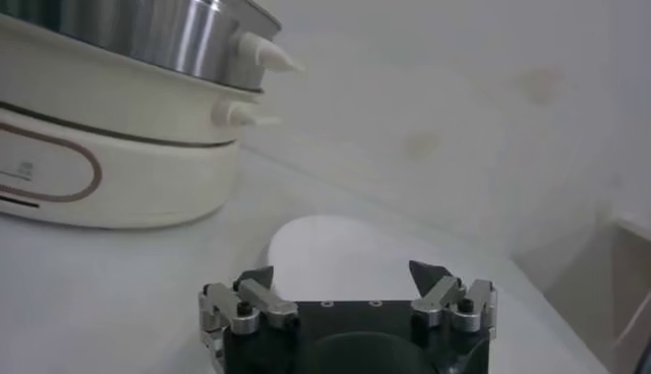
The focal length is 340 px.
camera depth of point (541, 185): 64.7 cm
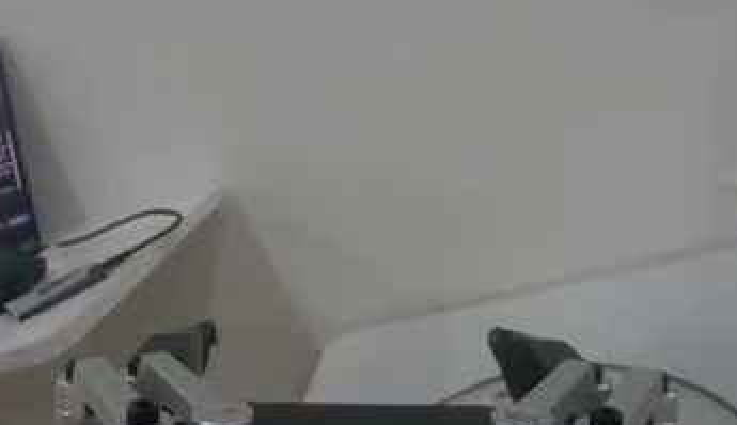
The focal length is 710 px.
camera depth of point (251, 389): 87.3 cm
